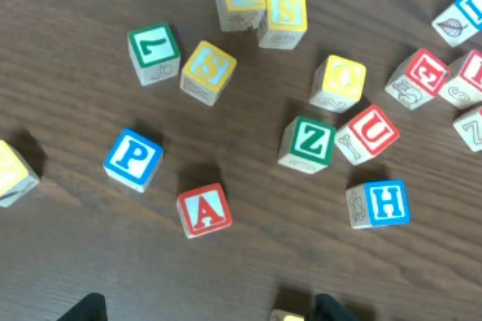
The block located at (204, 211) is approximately 3.2 cm in width.
